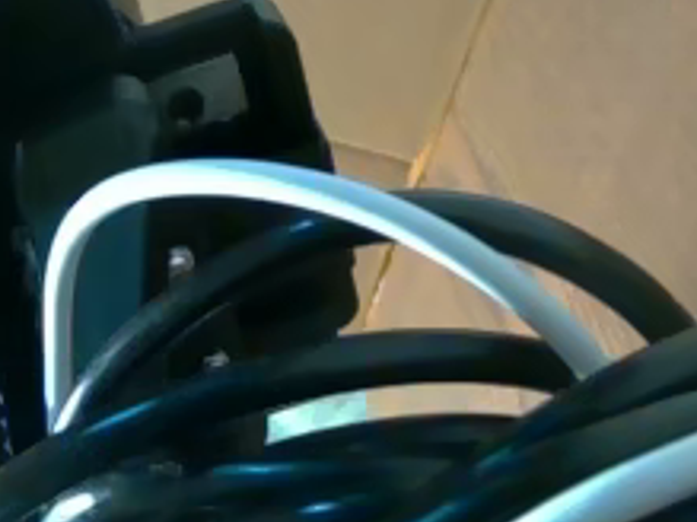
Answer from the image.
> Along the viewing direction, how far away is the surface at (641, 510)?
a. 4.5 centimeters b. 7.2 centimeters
b
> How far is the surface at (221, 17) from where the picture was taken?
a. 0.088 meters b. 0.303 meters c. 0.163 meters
c
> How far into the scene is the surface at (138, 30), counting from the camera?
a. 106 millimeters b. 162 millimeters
b
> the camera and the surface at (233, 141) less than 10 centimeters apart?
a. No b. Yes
a
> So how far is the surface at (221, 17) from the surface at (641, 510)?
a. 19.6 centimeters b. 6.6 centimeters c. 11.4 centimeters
c
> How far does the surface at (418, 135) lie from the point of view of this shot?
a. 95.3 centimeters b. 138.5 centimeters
a
